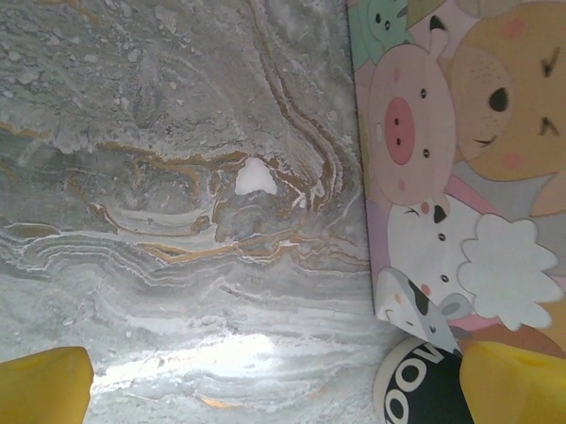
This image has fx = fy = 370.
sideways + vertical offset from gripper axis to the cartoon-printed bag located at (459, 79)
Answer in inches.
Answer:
In the gripper frame, pointing the fingers straight at the cartoon-printed bag located at (459, 79) calls for a shift of 2.5 in right and 2.5 in up.
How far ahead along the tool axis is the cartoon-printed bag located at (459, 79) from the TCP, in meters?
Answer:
Close to 0.068 m.
